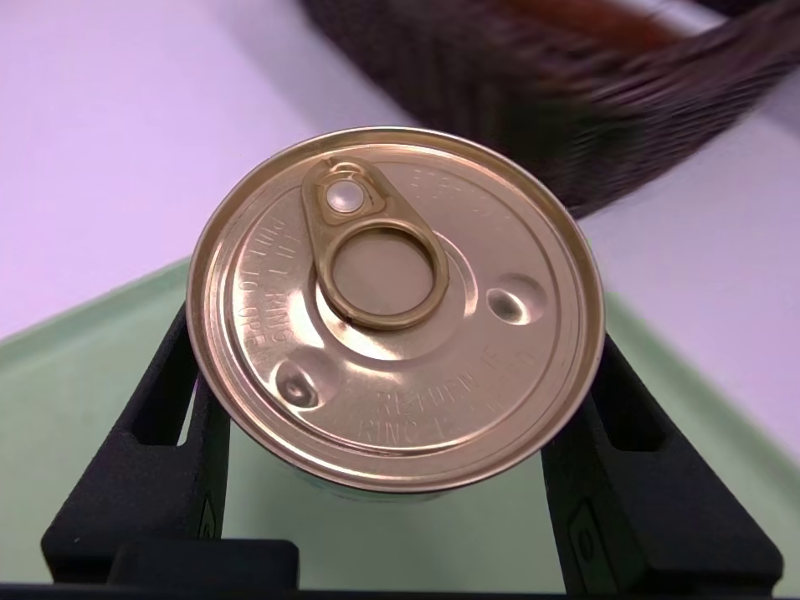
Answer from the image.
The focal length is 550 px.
need width of the small tin can at x=396, y=291
[A] 3 inches
[B] 5 inches

A

